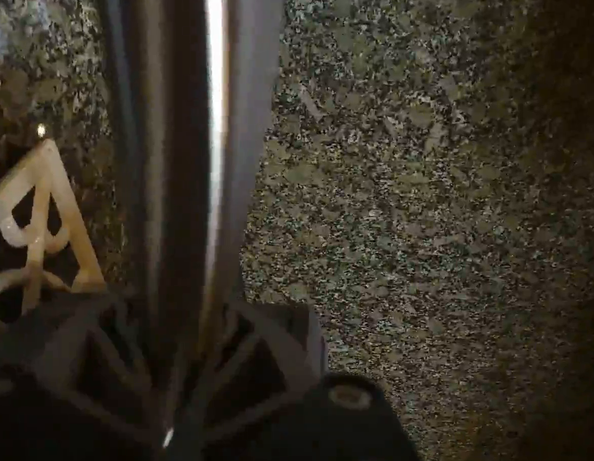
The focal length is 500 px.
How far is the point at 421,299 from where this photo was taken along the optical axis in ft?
1.991

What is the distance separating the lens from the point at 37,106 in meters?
0.199

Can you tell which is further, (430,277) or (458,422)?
(458,422)

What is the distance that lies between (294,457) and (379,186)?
44.5 centimetres

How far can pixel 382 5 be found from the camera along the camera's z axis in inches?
15.26

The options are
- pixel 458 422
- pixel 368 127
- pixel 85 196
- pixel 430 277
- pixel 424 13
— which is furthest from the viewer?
pixel 458 422

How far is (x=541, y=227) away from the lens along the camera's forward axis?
0.525 metres

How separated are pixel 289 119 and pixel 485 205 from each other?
0.687 feet

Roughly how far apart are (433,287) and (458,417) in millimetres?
282

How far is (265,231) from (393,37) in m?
0.249

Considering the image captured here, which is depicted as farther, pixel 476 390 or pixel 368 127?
pixel 476 390

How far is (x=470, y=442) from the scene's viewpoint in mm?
813

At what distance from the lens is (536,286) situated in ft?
1.903

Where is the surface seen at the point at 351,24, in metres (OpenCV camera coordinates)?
(0.050, -0.167, 0.399)

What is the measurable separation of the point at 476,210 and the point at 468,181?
0.037 m

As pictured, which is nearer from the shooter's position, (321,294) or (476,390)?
(321,294)

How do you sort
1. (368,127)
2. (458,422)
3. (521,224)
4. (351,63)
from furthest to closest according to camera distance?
(458,422) > (521,224) > (368,127) > (351,63)

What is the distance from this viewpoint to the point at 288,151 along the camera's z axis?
485mm

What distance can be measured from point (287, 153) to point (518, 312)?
1.095ft

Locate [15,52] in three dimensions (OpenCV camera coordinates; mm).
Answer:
(-117, -74, 180)

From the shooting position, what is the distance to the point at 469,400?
2.408 feet

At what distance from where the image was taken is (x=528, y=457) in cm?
83.2

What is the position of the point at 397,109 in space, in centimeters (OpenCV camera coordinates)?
(9.2, -10.5, 44.8)
